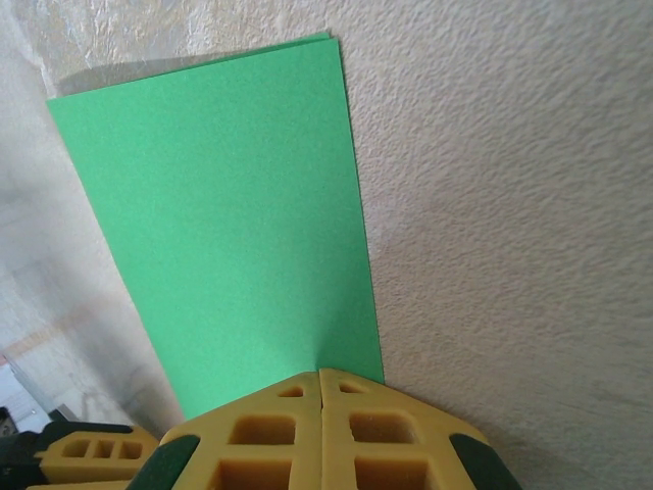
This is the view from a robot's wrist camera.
how far is the hand from the thin bright green paper sheet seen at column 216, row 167 at the finger tips
(in cm) 5.5
